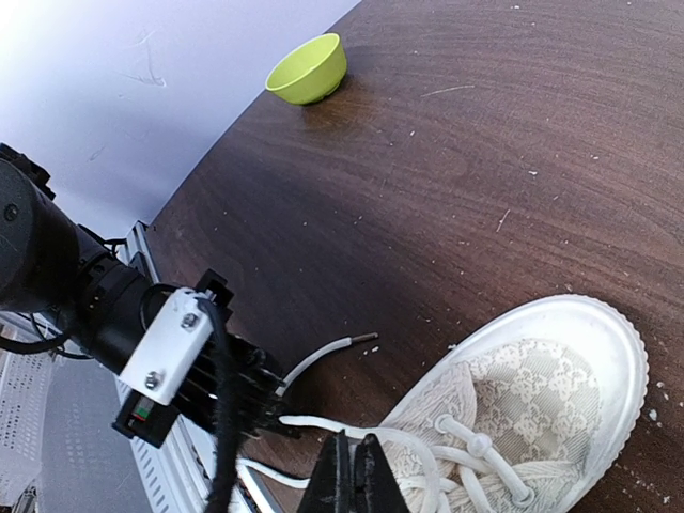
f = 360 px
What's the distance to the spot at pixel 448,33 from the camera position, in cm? Depth: 36.8 cm.
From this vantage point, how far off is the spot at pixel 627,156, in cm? Depth: 18.8 cm.
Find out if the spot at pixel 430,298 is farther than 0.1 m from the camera Yes.
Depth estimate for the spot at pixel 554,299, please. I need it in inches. The spot at pixel 554,299 sits about 5.5 in away.
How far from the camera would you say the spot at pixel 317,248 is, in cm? It's 29.9 cm away.
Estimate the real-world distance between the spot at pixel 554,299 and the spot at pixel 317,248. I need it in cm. Approximately 19.8 cm.
